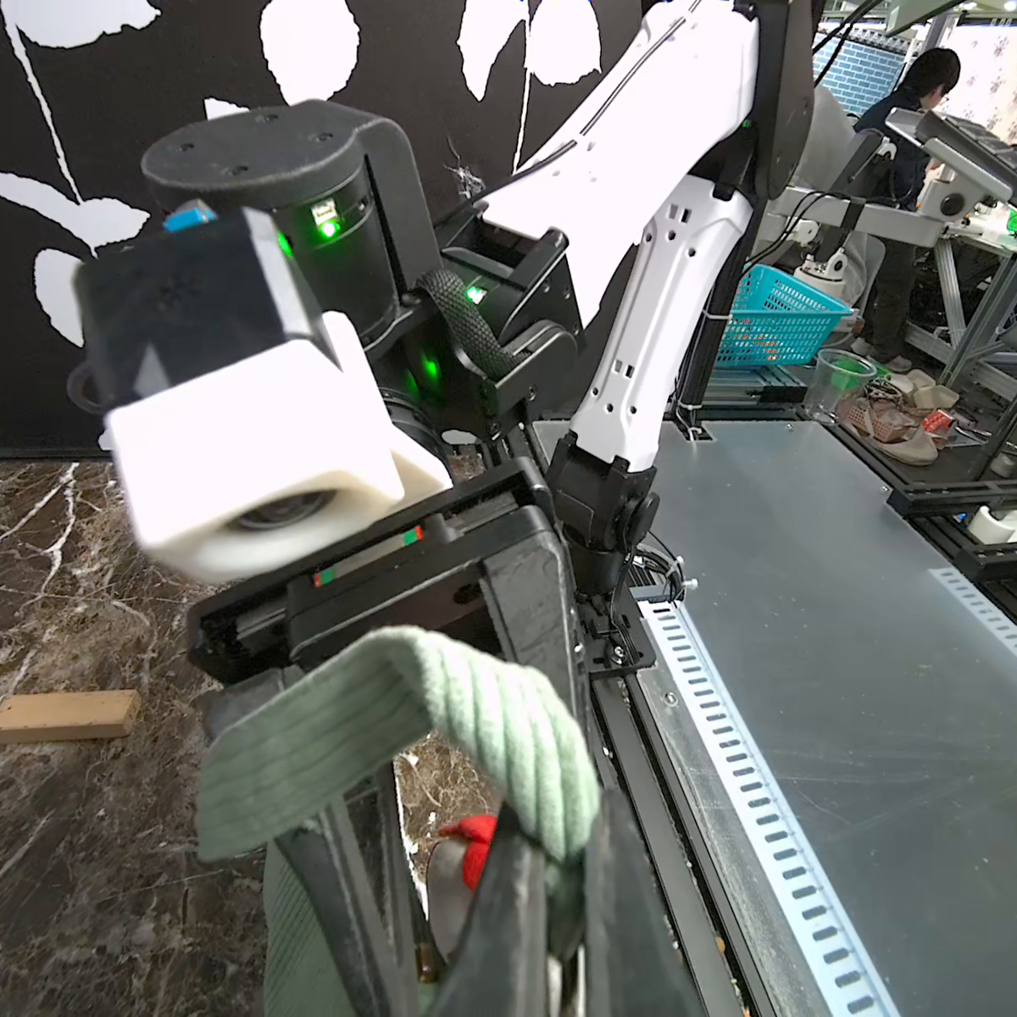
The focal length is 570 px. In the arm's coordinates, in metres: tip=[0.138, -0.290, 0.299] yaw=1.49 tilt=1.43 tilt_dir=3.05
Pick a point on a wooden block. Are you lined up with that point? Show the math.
Wooden block: at (52, 714)
Spot straight below the gripper: (567, 815)
Gap right in the image ≈ -0.305 m
Gap up in the image ≈ 0.178 m
Image right, in the arm's axes = (cos(yaw), sin(yaw)) = (cos(1.49), sin(1.49)) = (0.081, 0.997)
Image up, in the arm's axes = (-sin(yaw), cos(yaw)) = (-0.997, 0.081)
Move = gap right × image right + gap up × image up = -0.305 × (0.081, 0.997) + 0.178 × (-0.997, 0.081) = (-0.202, -0.290) m
New position = tip + move = (0.138, -0.290) + (-0.202, -0.290) = (-0.064, -0.580) m
Length of the move = √((-0.202)² + (-0.290)²) = 0.353 m
Lined up (within 0.02 m)? 0.353 ≥ 0.02, so no
